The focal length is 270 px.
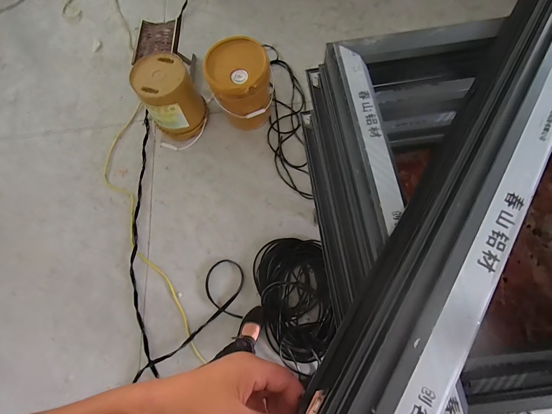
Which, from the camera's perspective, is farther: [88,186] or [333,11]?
[333,11]

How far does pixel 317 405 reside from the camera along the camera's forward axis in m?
0.249

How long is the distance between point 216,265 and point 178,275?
0.197 meters

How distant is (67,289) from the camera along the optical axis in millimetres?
1320

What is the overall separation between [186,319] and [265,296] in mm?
388

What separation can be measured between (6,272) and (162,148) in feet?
3.009

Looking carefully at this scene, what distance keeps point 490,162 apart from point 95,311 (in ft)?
5.301

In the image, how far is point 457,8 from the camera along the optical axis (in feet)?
5.292

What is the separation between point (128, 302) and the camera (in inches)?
52.12

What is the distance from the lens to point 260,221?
142.0 centimetres

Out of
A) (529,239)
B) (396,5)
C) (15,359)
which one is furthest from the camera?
(396,5)

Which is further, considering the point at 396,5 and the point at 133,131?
the point at 396,5

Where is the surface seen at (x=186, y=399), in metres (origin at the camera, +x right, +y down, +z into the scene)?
(-0.074, 0.159, 0.224)

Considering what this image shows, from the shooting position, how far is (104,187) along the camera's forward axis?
1500 mm

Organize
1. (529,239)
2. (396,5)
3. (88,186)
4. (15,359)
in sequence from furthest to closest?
(396,5)
(88,186)
(15,359)
(529,239)

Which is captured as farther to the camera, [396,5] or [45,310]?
[396,5]

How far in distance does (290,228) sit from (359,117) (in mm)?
1078

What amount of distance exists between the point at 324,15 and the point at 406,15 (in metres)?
0.527

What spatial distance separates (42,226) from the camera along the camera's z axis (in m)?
1.418

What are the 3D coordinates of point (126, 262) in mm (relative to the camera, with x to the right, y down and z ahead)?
(-750, 278, 1361)

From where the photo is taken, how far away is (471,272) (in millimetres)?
205

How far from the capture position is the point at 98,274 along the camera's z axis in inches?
53.34

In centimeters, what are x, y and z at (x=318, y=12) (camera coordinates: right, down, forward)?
(28.4, -130.1, 182.1)
